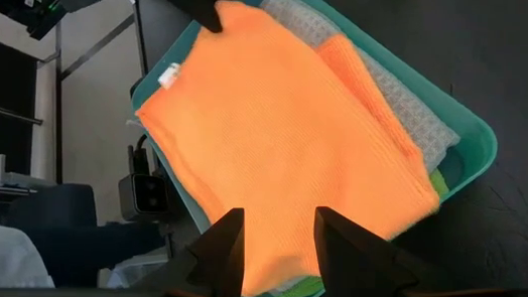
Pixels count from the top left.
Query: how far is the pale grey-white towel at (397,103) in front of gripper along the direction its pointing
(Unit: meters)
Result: 0.109 m.
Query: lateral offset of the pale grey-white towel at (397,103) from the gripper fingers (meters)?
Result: Right 0.084 m.
